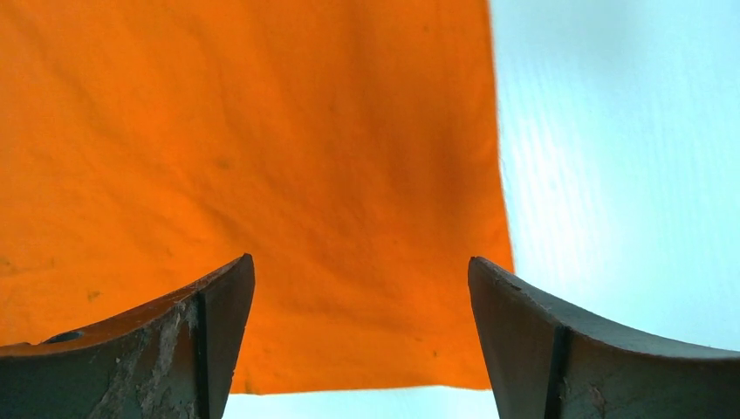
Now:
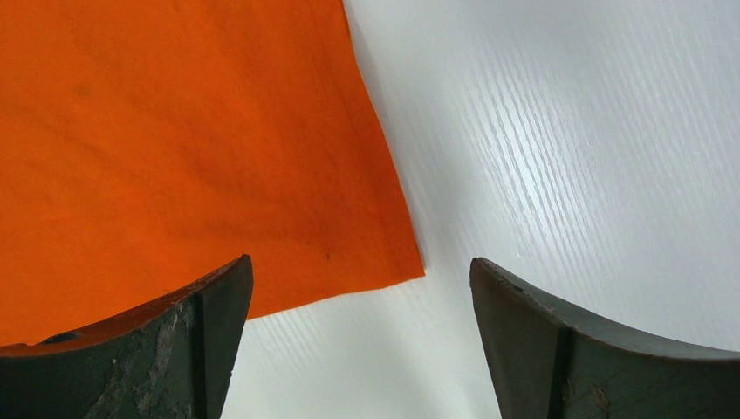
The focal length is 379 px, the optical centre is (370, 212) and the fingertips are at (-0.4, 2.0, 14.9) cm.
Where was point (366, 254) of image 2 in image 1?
[472, 360]
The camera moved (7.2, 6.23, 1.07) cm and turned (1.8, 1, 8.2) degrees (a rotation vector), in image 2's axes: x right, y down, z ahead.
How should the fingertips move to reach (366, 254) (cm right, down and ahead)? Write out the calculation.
Same point in image 1: (472, 360)
Lens distortion: small
With the camera's turn undone = (472, 360) rotated by (-1.8, -1, -8.2) degrees = (487, 357)
Shift in x = 487 - 366 = 121 px
Pixels from centre = 487 - 370 = 117 px
Depth = (focal length * move right - pixels from centre * move ahead) / shift = (379 * 7.2 - 117 * 1.07) / 121 = (2728.8 - 125.19) / 121 = 2603.61 / 121 = 21.5 cm
Right of the camera = (x - centre x) * depth / focal length = (366 - 370) * 21.5 / 379 = -0.2 cm
Down from the camera = (y - centre y) * depth / focal length = (254 - 212) * 21.5 / 379 = 2.4 cm
From the fingertips = (right, down, depth) - fingertips = (-0.2, 2.4, 21.5) - (-0.4, 2.0, 14.9) = (0.2, 0.4, 6.6) cm
Between the fingers? no
